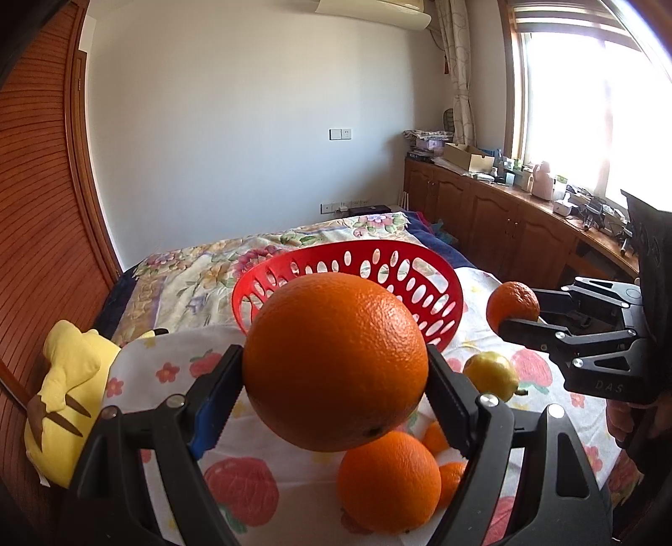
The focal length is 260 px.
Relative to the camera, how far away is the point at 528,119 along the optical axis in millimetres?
1190

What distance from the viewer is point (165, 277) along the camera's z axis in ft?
2.903

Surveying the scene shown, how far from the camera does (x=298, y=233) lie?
1.208 meters

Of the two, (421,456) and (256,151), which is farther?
(256,151)

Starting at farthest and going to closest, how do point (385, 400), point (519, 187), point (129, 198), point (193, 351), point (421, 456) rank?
point (129, 198) > point (519, 187) > point (193, 351) > point (421, 456) > point (385, 400)

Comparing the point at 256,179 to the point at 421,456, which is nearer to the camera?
the point at 421,456

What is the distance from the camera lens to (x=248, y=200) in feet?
5.894

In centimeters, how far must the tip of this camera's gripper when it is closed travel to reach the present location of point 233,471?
18.7

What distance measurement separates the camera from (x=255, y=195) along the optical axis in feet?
5.897

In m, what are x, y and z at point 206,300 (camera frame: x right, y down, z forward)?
(-0.442, 0.076, 0.824)

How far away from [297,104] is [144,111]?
1.115 m

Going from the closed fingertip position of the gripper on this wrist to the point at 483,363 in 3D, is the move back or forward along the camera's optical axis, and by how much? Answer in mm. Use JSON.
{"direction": "forward", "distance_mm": 97}

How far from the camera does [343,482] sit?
0.472 feet

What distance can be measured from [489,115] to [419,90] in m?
0.638

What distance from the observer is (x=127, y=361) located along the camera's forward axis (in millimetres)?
277

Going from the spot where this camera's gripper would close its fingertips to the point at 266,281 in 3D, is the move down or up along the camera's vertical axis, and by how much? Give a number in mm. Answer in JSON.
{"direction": "up", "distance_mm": 31}

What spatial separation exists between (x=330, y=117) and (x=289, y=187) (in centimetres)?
62.9

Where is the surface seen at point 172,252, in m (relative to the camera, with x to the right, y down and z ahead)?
(-0.774, -0.127, 1.068)

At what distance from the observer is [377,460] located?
0.140 meters

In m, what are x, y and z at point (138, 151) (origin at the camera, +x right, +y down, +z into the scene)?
(-1.375, -0.898, 1.267)

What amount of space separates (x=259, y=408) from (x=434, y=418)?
225mm

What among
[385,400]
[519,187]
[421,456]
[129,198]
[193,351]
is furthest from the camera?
[129,198]

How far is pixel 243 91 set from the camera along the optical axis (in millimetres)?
1337

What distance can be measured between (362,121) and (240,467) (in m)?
2.089

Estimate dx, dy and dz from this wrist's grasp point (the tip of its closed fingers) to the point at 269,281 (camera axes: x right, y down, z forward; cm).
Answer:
(-8.0, -3.1, 19.0)

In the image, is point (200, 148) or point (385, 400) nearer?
point (385, 400)

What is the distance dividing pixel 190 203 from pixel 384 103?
1677 mm
